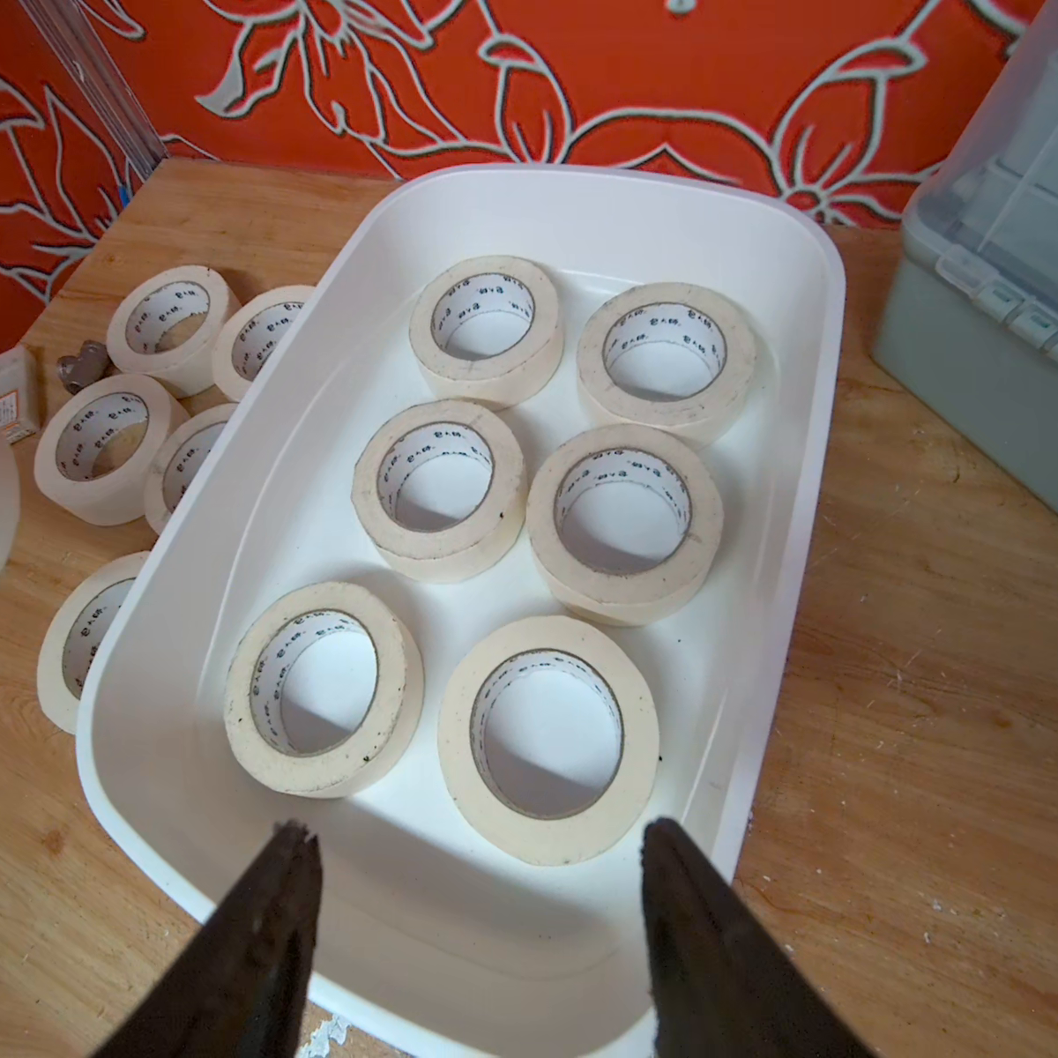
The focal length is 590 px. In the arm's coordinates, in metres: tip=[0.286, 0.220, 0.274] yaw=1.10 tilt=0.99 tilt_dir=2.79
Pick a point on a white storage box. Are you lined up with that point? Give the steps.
White storage box: pixel (830, 365)
Spot straight below the gripper: (564, 873)
Error right in the image ≈ 0.158 m
Error up in the image ≈ 0.218 m
Image right, in the arm's axes = (cos(yaw), sin(yaw)) = (cos(1.10), sin(1.10)) = (0.454, 0.891)
Image up, in the arm's axes = (-sin(yaw), cos(yaw)) = (-0.891, 0.454)
Move = error right × image right + error up × image up = 0.158 × (0.454, 0.891) + 0.218 × (-0.891, 0.454) = (-0.123, 0.240) m
New position = tip + move = (0.286, 0.220) + (-0.123, 0.240) = (0.163, 0.460) m
Distance to move = √((-0.123)² + 0.240²) = 0.270 m
Lined up (within 0.02 m)? 0.270 ≥ 0.02, so no
